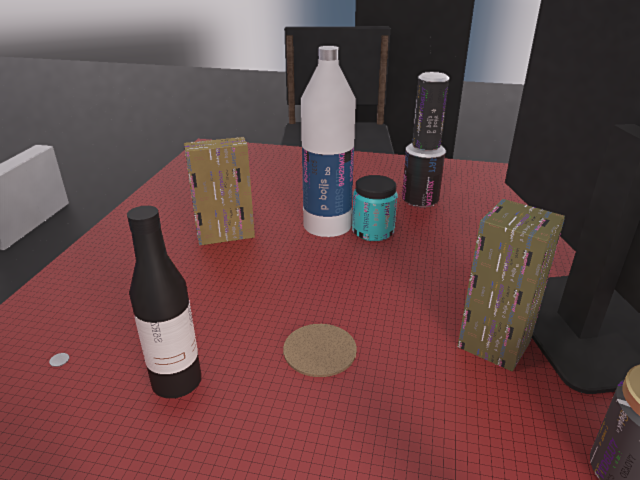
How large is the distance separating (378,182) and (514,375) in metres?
0.388

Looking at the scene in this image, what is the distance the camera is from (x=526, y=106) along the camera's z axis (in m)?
0.819

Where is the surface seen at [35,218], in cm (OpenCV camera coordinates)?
(-131.0, -9.9, 240.0)

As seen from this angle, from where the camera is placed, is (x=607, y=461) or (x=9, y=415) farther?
(x=9, y=415)

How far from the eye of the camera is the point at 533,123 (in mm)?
802

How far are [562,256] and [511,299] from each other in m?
0.324

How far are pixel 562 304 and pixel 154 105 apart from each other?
12.610 feet

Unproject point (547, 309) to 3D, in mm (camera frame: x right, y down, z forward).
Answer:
(320, 98, 732)

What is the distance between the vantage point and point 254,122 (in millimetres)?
3672

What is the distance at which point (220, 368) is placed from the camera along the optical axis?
25.62 inches

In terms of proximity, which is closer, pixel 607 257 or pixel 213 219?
pixel 607 257

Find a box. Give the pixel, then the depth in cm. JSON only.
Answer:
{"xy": [220, 189], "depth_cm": 85.6}

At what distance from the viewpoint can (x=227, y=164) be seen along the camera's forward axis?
0.837 metres

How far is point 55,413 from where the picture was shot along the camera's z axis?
0.592 meters

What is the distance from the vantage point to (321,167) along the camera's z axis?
855mm

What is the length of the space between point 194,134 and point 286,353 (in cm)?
303.0

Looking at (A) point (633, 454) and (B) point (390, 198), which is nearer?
(A) point (633, 454)

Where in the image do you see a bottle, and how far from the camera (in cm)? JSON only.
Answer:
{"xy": [327, 148], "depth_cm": 83.6}

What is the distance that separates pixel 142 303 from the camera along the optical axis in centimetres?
53.9
